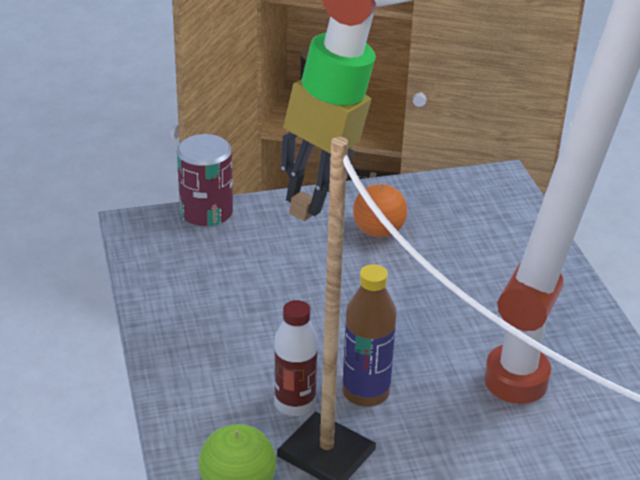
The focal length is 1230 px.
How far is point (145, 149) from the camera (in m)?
3.15
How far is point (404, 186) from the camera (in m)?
1.79
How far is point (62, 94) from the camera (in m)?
3.36
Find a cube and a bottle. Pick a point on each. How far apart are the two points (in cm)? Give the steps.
Cube: at (301, 206), depth ≈ 144.8 cm
Bottle: at (369, 340), depth ≈ 136.4 cm
Difference in the image plane ≈ 16.9 cm
Depth difference = 144.8 − 136.4 = 8.4 cm
Distance = √(difference in the image plane² + depth difference²) = √(16.9² + 8.4²) = 18.9 cm
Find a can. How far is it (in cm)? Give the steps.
Location: (205, 180)
Edges: (203, 134), (206, 226)
Size in the image = √((206 − 203)² + (226 − 134)²) = 92 px
Actual size ≈ 12.6 cm
Distance from the camera = focal length × actual size ÷ size in the image = 1230 × 12.6 ÷ 92 = 168.5 cm
